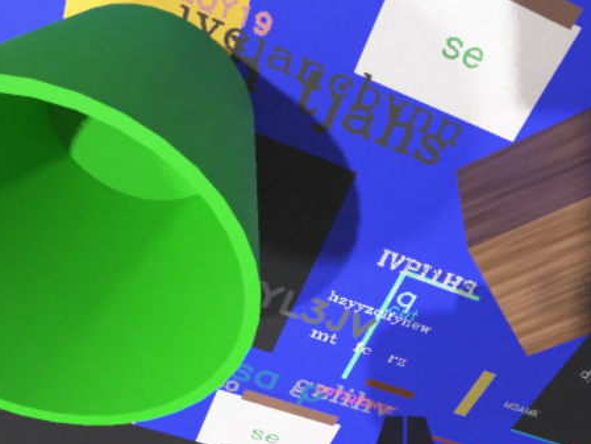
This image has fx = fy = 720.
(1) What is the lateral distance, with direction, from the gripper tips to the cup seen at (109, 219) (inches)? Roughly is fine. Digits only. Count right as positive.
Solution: -3
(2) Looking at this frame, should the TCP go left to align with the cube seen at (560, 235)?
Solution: Nope.
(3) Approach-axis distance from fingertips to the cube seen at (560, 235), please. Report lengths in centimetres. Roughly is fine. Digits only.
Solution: 5
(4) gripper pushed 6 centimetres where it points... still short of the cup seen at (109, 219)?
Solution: Yep.
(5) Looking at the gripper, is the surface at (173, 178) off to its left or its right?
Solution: left
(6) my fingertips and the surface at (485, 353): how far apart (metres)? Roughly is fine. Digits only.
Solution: 0.12
